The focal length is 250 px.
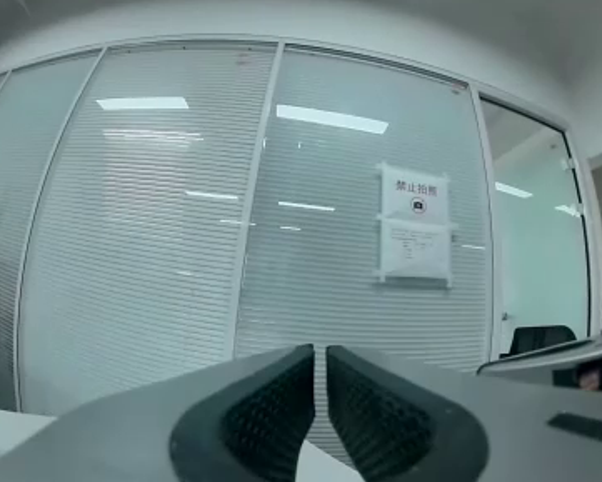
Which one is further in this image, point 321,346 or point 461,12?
point 461,12

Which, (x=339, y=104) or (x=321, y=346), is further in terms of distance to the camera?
(x=339, y=104)

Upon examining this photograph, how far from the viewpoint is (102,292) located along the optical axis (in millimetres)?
932

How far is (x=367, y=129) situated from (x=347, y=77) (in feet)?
1.079

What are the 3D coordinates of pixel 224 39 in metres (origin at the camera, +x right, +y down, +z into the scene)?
(-0.443, -1.104, 1.121)

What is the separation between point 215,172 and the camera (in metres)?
1.019

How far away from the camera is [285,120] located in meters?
1.054

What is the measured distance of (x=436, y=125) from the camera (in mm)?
1088

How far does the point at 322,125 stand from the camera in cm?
105.5

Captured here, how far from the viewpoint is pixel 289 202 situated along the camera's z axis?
99.5 centimetres

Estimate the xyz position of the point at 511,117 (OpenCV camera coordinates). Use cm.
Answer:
(133.5, -76.9, 118.6)

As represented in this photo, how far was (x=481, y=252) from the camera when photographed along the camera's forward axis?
1.003 meters

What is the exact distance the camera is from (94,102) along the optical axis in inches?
42.39

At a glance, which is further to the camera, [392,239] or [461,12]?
[461,12]

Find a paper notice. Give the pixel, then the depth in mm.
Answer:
[416, 222], 994 mm

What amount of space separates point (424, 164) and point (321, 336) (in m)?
0.875

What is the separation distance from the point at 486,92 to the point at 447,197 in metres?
0.828

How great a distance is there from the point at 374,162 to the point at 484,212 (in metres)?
0.601
